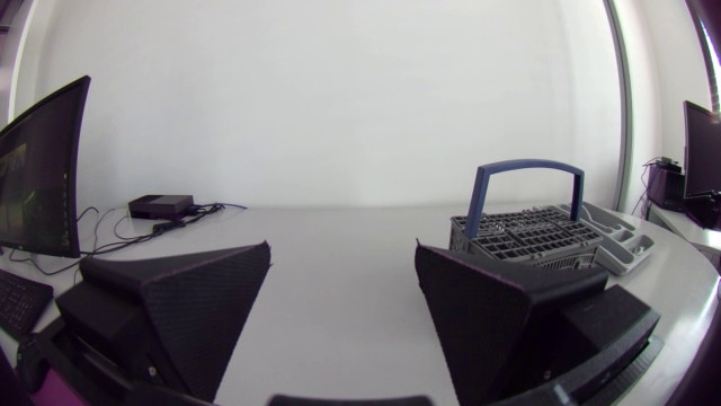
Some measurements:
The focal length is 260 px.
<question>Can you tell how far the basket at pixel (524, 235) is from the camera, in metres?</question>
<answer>0.276</answer>
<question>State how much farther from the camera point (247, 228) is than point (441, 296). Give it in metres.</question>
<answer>0.562</answer>
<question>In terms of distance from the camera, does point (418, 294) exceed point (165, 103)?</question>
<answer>no</answer>
